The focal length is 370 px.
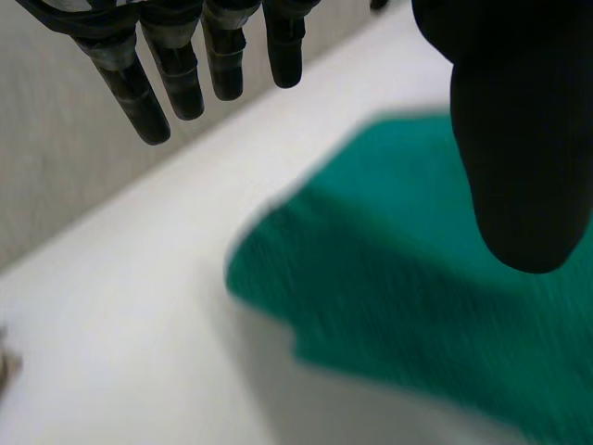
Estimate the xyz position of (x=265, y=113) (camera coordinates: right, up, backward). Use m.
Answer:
(-0.051, 0.178, -0.578)

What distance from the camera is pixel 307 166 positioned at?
1.192ft

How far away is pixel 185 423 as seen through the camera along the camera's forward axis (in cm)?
19.3

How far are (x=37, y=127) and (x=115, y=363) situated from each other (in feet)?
1.466

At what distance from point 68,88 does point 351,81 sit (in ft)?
1.372

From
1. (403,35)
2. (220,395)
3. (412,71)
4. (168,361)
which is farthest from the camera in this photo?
(403,35)

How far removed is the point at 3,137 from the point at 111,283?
1.113 ft

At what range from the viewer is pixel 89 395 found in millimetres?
242

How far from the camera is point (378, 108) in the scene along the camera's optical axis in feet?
1.294

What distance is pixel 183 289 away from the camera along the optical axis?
292 millimetres

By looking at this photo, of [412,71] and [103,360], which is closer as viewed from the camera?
[103,360]

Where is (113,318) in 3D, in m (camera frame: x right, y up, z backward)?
(-0.155, -0.078, -0.304)

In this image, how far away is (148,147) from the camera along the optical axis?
0.620 meters

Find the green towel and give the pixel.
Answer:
(417, 278)

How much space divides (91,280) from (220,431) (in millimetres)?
273

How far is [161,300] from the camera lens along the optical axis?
29.3cm

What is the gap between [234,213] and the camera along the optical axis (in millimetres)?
356

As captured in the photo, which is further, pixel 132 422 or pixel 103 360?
pixel 103 360
